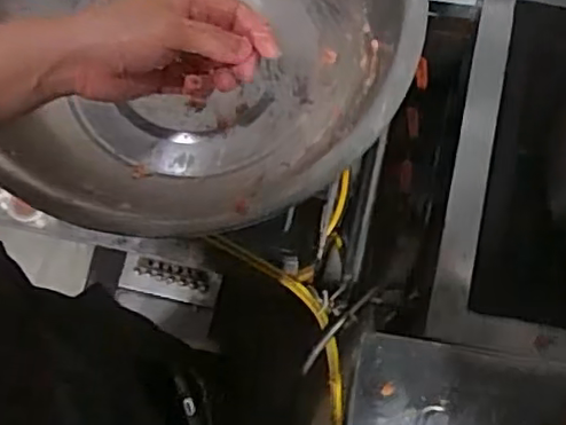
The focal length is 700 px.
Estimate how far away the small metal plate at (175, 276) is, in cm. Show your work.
Edges: (122, 268), (218, 291)
Physical size ≈ 18.6 cm
Apparent size = √((218 - 122)² + (291 - 268)²) = 99 px
Distance = focal length · physical size / apparent size = 700 · 18.6 / 99 = 131.5 cm
